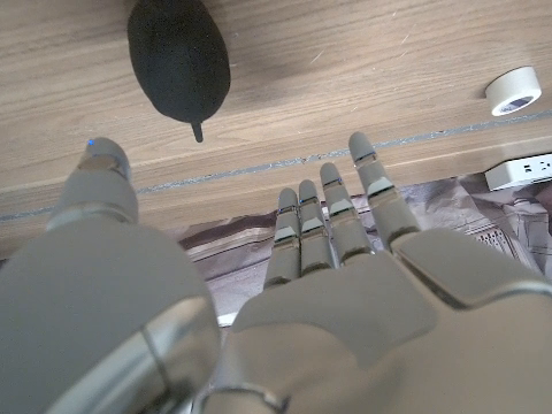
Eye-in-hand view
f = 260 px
What is the distance between the camera and the wooden table at (396, 69) in centimetres? No need to be exact. Answer: 22 centimeters
What's the distance to the tape roll at (513, 91) from the camera position in centimetres? No need to be exact. Answer: 23 centimeters
Given the air blower at (178, 63) and the white power strip at (527, 169), return the one farther from the camera. Answer: the white power strip
